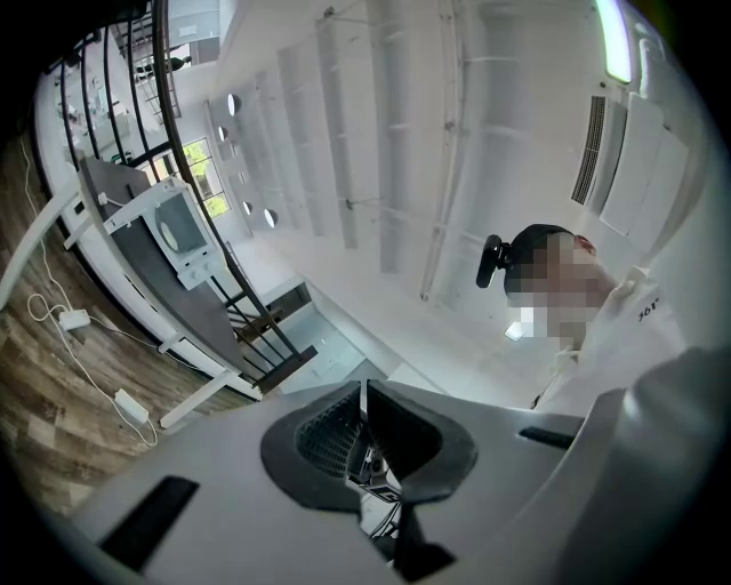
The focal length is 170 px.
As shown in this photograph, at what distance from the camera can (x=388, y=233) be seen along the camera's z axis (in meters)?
3.50

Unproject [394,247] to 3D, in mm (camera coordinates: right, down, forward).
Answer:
(643, -1066, 3572)

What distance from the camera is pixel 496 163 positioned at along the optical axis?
1.48 m

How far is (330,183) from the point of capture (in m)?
3.87

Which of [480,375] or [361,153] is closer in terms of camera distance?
[480,375]

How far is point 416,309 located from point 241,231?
8.12 m

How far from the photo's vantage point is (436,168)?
2.07 meters

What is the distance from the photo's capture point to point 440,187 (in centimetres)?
204.2

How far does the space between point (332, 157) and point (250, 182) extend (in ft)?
14.49

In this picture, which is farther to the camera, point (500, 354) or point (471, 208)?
point (500, 354)

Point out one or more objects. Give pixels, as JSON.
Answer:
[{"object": "plate", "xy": [167, 234]}]

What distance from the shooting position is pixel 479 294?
2.61 m

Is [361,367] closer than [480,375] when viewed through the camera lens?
No

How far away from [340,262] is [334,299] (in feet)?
4.41

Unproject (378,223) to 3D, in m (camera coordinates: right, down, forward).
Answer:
(0.290, -1.508, 3.354)

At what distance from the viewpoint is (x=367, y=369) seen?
15.372ft

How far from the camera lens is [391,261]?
12.964 feet

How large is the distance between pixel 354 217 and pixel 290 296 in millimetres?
3366
